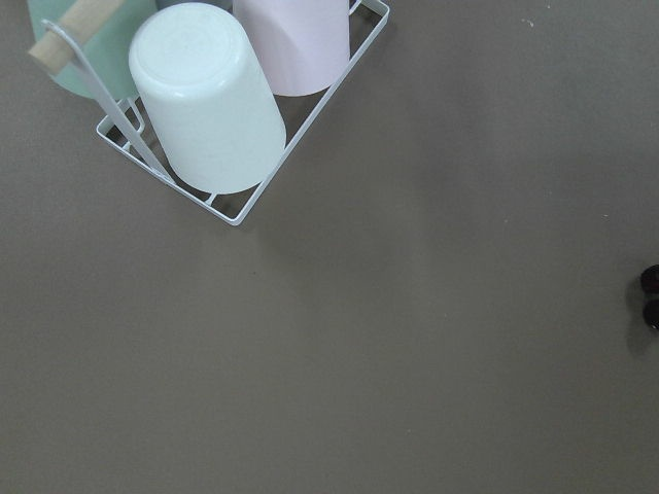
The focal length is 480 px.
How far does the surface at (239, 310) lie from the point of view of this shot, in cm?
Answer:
35.7
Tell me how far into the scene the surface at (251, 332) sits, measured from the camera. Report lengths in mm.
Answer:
354
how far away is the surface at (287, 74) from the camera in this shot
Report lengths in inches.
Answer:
11.3
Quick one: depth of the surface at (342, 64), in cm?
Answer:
30.3
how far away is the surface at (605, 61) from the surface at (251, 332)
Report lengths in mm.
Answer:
383
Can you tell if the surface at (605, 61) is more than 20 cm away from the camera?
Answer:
Yes
